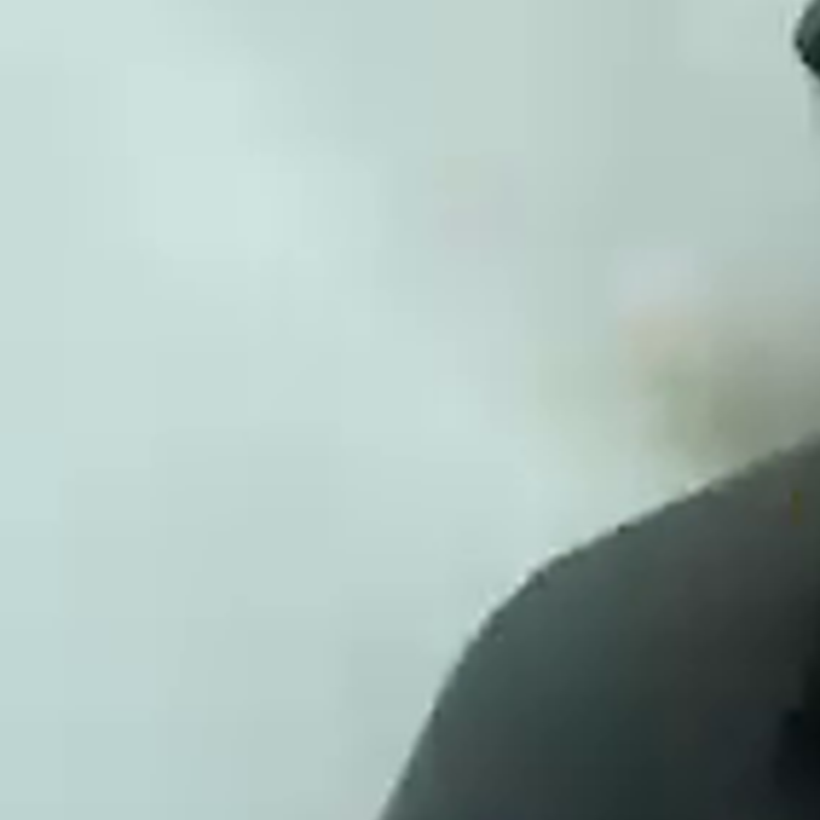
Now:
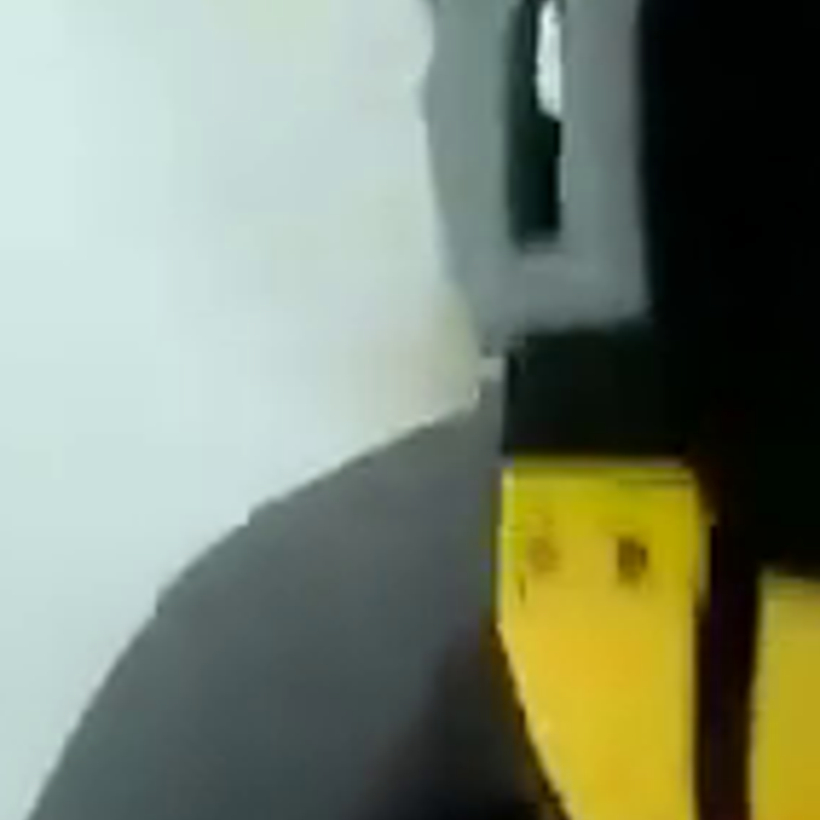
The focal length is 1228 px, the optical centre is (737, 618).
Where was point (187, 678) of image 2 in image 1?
[528, 699]
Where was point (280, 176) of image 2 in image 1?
[551, 205]
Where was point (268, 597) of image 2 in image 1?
[598, 625]
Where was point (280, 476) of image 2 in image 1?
[578, 490]
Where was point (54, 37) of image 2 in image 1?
[328, 97]
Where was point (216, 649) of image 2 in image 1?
[554, 672]
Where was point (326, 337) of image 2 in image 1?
[608, 355]
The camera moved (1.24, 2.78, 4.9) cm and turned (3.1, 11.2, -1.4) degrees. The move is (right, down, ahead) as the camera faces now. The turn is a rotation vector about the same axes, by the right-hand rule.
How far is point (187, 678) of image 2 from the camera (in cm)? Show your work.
Match in image 1: (528, 699)
Lens distortion: too large to triangulate
Estimated depth ≈ 33.1 cm
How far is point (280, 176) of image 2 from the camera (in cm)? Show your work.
Match in image 1: (551, 205)
Lens distortion: too large to triangulate
Estimated depth ≈ 53.0 cm
